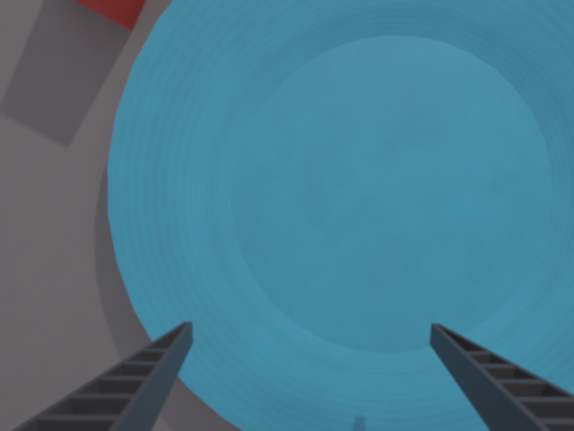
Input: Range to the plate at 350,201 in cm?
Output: 16.9 cm
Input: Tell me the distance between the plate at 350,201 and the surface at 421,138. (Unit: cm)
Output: 4.5 cm
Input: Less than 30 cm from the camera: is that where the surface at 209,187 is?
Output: yep
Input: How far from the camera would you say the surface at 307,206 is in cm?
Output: 17.0 cm
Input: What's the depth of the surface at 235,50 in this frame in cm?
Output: 15.7 cm
